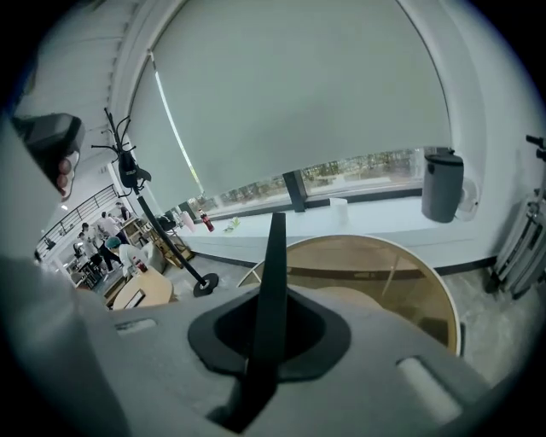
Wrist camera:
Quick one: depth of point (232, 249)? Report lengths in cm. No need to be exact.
111 cm
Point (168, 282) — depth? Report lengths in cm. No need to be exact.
55 cm
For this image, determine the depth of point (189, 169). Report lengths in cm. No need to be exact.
108 cm
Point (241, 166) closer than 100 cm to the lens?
Yes
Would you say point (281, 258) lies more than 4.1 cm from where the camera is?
Yes
